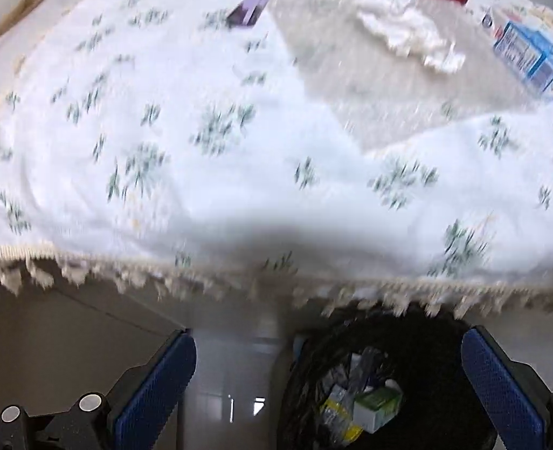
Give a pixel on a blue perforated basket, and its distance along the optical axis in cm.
No blue perforated basket in view, so I can't say.
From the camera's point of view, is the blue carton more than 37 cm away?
no
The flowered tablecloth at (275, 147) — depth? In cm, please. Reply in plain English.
The camera is 19.4 cm from the flowered tablecloth at (275, 147).
